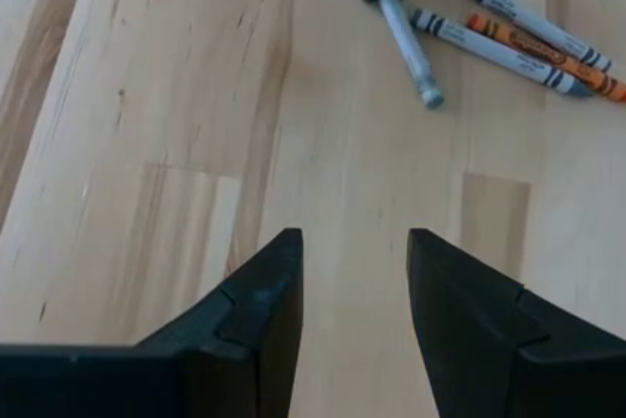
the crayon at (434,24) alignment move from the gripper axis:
right: 44mm and up: 43mm
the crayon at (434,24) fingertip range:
150mm
